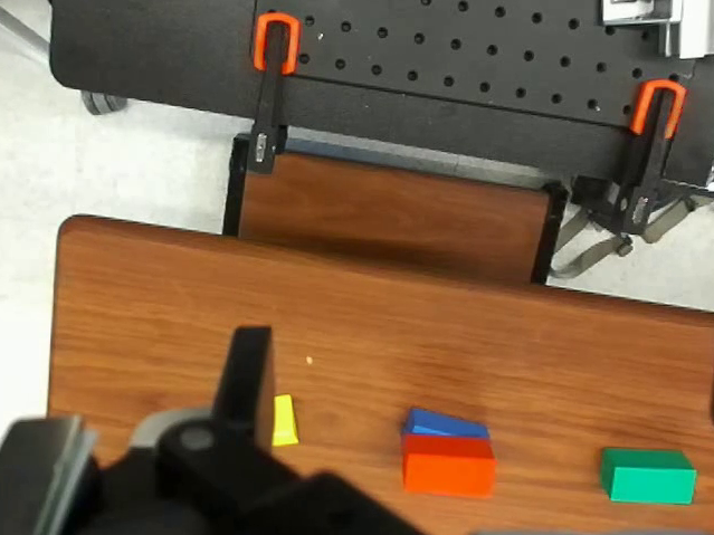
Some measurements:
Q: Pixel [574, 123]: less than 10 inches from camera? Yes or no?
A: No
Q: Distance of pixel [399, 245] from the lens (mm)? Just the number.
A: 1259
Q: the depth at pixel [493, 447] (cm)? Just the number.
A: 63
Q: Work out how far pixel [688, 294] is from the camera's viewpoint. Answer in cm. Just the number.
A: 135
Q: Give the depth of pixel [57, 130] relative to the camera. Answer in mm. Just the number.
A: 1342
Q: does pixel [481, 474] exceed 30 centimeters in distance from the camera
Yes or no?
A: Yes
